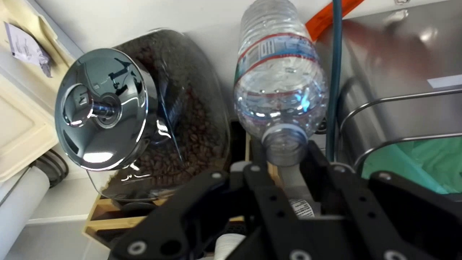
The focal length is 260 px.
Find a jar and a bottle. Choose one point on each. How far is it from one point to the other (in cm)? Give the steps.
Jar: at (142, 116), depth ~ 25.6 cm
Bottle: at (281, 91), depth ~ 16.6 cm
Difference in the image plane ~ 11.9 cm
Depth difference = 25.6 - 16.6 = 9.0 cm
Total distance = sqrt(difference in the image plane**2 + depth difference**2) = sqrt(11.9**2 + 9.0**2) = 14.9 cm
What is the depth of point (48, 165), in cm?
57.5
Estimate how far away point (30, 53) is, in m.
0.40
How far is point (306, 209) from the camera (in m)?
0.39
